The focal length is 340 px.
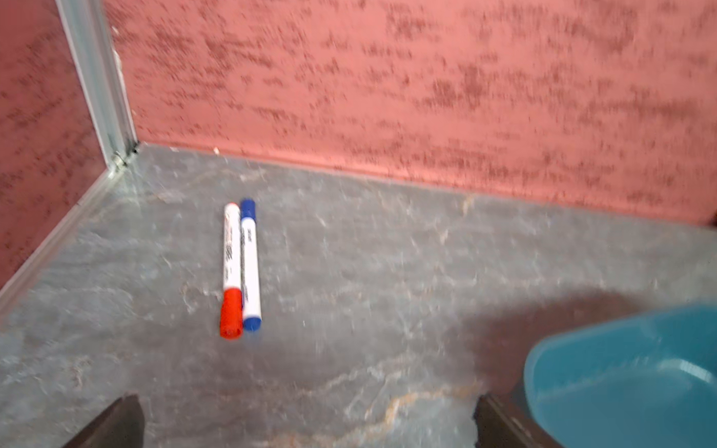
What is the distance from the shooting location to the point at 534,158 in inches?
19.45

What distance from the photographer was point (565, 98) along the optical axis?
444 mm

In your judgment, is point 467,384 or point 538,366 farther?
point 467,384

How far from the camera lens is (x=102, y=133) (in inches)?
15.89

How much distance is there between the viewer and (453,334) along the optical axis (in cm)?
32.1

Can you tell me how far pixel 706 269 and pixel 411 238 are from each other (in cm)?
34.8

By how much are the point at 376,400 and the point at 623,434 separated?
18.3 centimetres

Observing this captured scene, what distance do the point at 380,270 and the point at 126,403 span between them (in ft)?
0.93

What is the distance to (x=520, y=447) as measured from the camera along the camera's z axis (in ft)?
0.27

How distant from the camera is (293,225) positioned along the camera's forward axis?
1.226 ft

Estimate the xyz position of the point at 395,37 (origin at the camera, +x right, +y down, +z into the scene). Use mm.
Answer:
(38, -194, 391)

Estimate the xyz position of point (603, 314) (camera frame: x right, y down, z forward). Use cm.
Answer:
(23.4, 8.2, 37.8)

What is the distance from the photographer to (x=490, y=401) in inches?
3.80

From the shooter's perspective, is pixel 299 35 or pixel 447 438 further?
pixel 299 35

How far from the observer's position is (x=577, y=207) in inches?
21.38

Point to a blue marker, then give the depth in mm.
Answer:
[248,267], 302 mm

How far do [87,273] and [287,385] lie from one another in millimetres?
201

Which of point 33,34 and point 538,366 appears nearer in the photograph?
point 538,366
